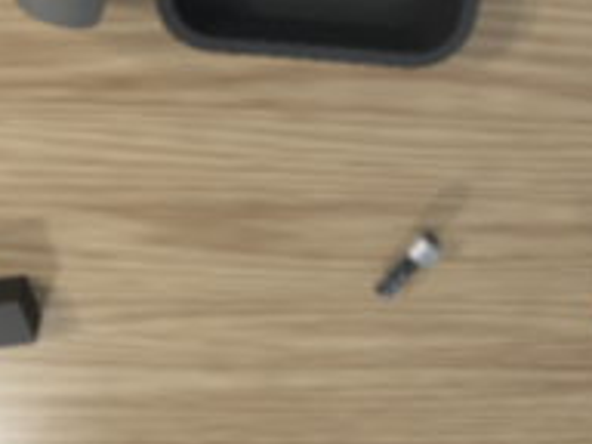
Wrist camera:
Between the bolt at (414, 254) and the spot at (448, 399), what's closest to the camera?

Should be the bolt at (414, 254).

Is the spot at (146, 137) nearer to the point the photo was taken from than the spot at (201, 309)? Return a boolean.

True

Camera-to-spot at (448, 285) range?

39.7 cm or so.

Please tell me the depth of the spot at (146, 192) as seen from the camera.

That's 35.3 cm.

In the actual world, the spot at (448, 285) is how far from the bolt at (414, 254)?

~4.1 cm

What's the range from the camera to the spot at (115, 245)?

Roughly 36.8 cm from the viewpoint.

